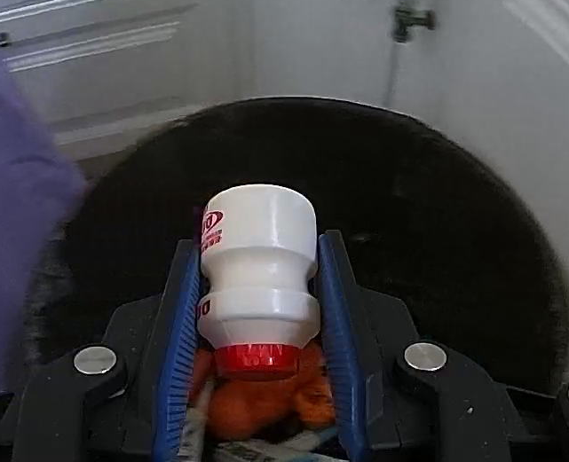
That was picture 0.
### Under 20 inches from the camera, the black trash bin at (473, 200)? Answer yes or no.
Yes.

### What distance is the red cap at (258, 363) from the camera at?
4.1 inches.

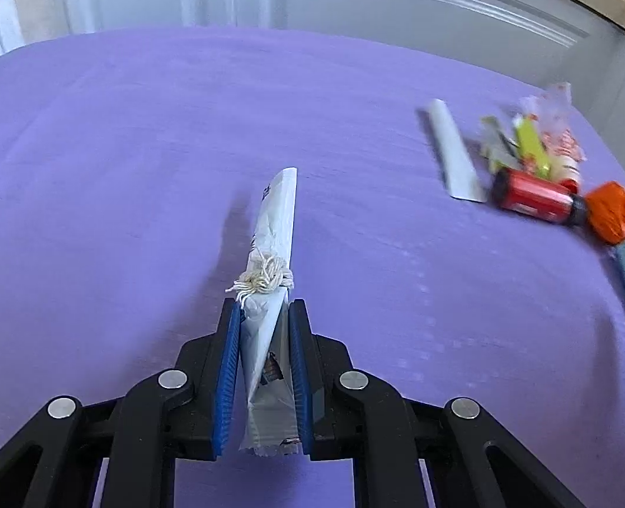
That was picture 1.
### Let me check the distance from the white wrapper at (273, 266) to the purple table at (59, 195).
5.4 inches.

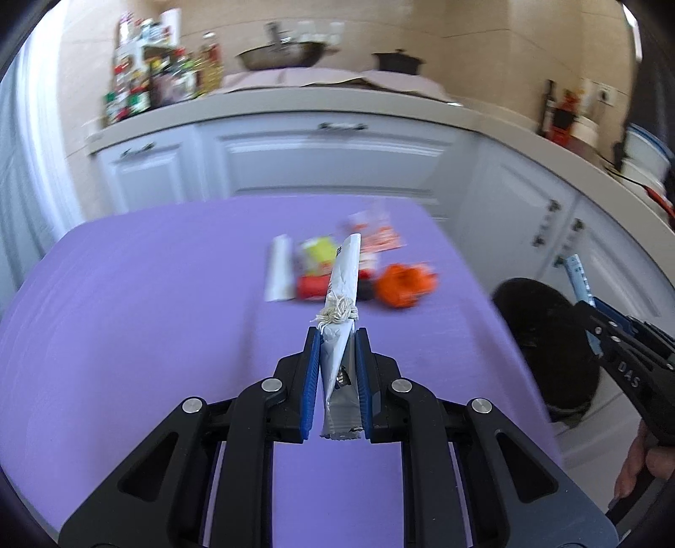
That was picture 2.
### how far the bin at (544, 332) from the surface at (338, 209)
18.9 inches.

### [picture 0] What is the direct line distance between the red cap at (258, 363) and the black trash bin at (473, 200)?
9.7 inches.

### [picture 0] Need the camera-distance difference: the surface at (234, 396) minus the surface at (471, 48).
2.4 inches.

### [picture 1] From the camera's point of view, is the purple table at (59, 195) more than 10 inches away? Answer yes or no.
No.

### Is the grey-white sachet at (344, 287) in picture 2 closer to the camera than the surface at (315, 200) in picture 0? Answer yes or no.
Yes.

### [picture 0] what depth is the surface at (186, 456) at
11.9 inches.

